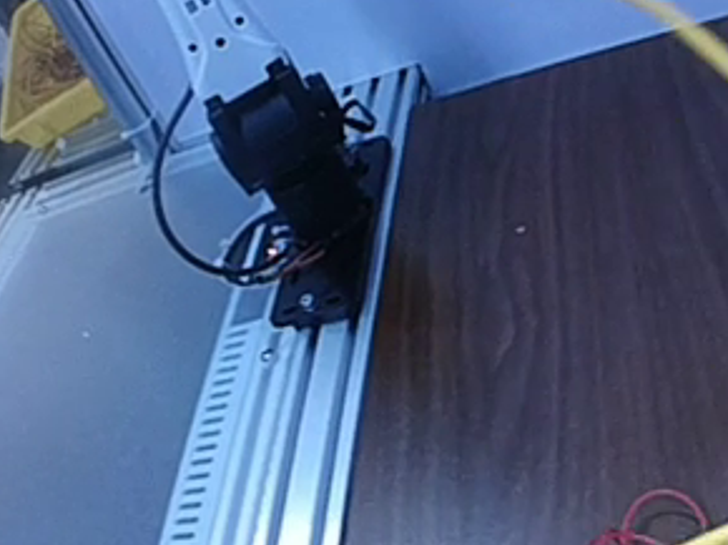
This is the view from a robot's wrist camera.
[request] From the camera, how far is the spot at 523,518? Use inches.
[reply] 16.3 in
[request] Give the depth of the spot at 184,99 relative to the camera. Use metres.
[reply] 0.771 m
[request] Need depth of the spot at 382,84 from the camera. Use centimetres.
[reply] 79.4 cm
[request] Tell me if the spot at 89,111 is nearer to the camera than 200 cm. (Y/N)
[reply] Y
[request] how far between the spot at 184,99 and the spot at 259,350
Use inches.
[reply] 11.4 in
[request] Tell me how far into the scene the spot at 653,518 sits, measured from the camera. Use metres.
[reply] 0.378 m
